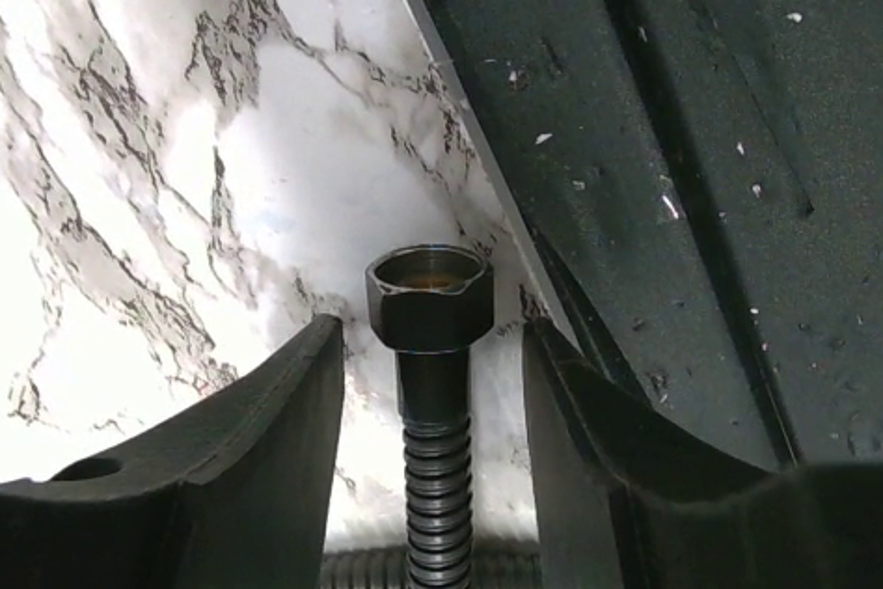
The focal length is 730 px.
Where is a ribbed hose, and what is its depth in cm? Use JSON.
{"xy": [436, 450], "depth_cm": 14.7}
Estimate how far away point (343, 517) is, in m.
0.17
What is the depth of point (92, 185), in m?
0.15
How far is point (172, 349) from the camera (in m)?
0.16
